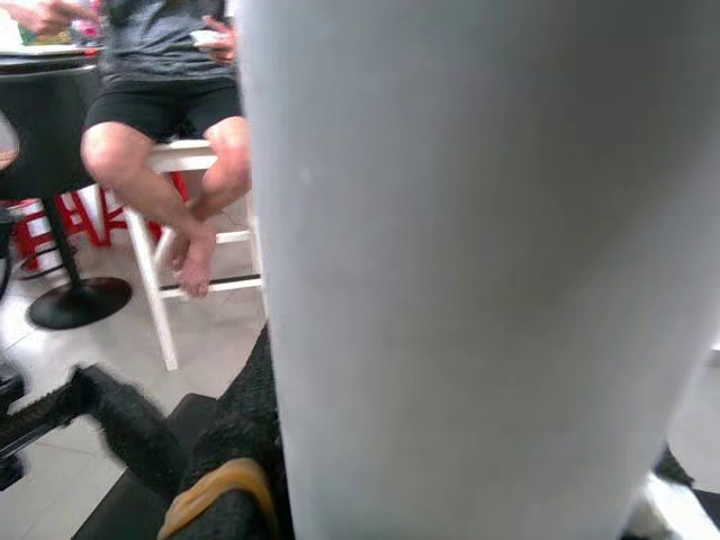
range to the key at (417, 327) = No key visible
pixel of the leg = (483, 271)
